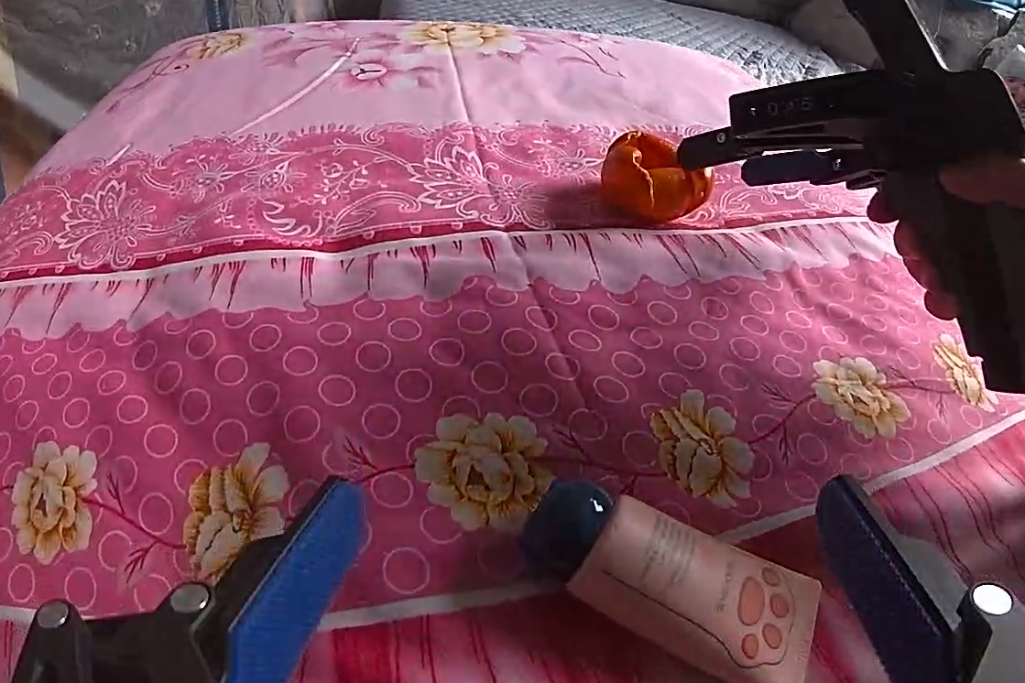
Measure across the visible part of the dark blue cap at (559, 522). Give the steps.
Physical size ≈ 1.9 cm
Opposite edges: (536, 507), (593, 545)
Apparent size = √((593 - 536)² + (545 - 507)²) = 69 px
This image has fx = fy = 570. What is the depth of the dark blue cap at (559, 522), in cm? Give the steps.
Distance from the camera = focal length × physical size / apparent size = 570 × 1.9 / 69 = 15.7 cm
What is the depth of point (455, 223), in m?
0.288
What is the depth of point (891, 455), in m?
0.220
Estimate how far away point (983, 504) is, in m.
0.197
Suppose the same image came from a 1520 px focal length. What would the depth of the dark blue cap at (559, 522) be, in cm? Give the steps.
Distance from the camera = focal length × physical size / apparent size = 1520 × 1.9 / 69 = 41.9 cm
